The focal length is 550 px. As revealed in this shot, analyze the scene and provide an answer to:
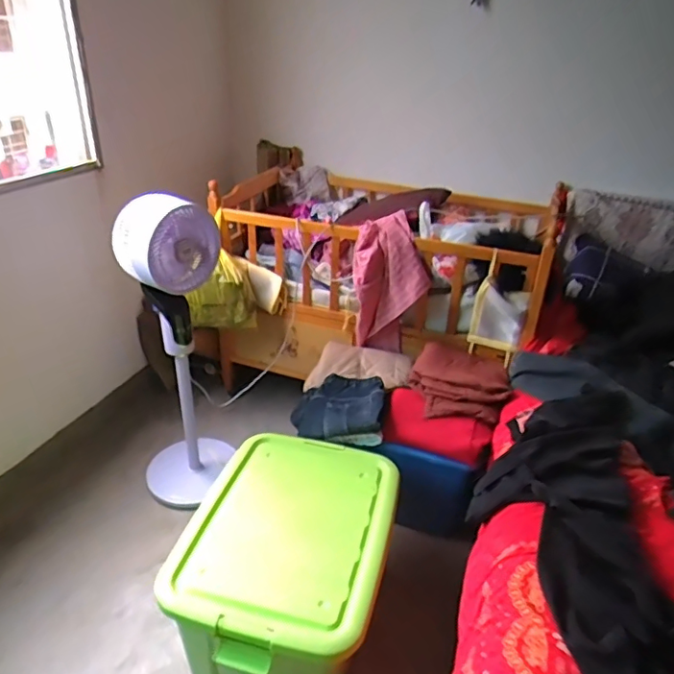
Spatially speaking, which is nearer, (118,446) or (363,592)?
(363,592)

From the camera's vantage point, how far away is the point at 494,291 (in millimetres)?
1730

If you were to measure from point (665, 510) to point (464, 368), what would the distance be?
2.120 ft

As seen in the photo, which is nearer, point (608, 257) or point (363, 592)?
point (363, 592)

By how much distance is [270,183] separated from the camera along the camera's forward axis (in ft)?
7.35

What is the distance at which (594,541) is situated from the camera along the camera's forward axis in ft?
3.64

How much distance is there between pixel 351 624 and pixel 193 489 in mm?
944

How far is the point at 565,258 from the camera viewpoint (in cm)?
225.2

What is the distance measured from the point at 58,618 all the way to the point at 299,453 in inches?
33.64

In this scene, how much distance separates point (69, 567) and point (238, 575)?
979 mm

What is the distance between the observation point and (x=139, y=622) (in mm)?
1504

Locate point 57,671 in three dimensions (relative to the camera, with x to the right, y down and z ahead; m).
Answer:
(-0.720, 0.861, 1.405)

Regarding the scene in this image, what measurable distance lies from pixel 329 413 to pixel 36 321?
1.15 meters

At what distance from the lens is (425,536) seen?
174.1 cm

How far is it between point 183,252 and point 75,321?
2.569ft

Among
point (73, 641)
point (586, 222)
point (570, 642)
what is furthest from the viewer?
point (586, 222)

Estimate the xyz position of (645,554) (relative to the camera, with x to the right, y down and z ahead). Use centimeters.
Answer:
(63.4, 44.7, 112.1)

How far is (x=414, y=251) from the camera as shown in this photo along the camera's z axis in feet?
5.79

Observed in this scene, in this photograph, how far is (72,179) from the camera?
181.6 cm

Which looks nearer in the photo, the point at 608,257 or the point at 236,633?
the point at 236,633

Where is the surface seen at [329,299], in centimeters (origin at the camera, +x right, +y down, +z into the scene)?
(-2.7, -14.0, 201.1)

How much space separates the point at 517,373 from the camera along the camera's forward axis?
173.7 cm

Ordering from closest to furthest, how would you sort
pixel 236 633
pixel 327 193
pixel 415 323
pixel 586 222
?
pixel 236 633 < pixel 415 323 < pixel 586 222 < pixel 327 193
